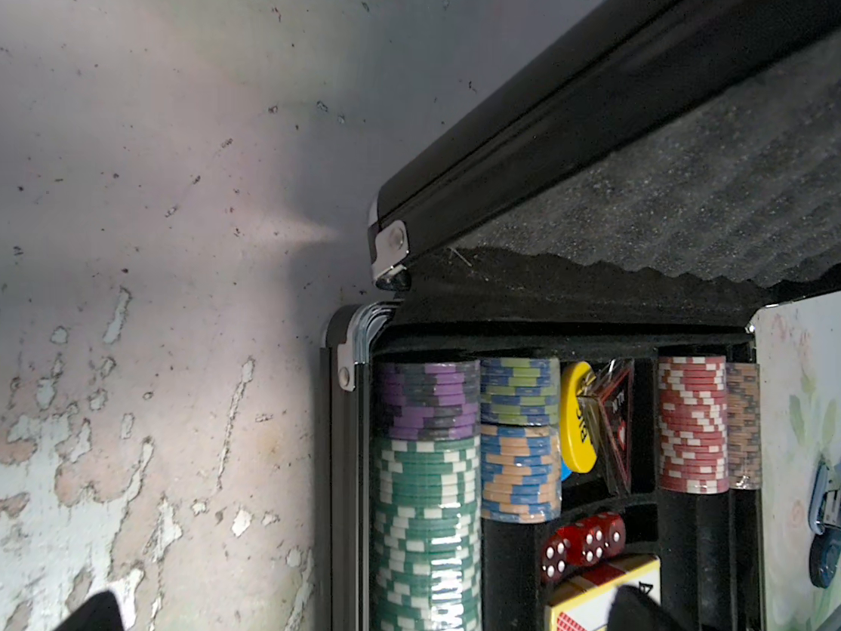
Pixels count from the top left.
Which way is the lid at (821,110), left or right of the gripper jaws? right
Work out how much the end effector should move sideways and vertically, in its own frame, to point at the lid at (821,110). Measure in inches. right 3.3, then up 2.9
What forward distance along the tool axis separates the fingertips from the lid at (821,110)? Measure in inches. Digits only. 1.5
